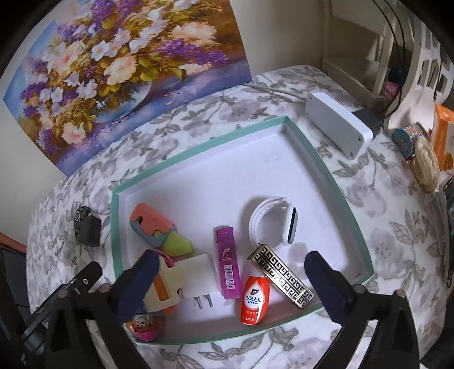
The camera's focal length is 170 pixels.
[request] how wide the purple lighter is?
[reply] 2.0cm
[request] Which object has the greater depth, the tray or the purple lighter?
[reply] the tray
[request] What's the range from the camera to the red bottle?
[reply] 15.1cm
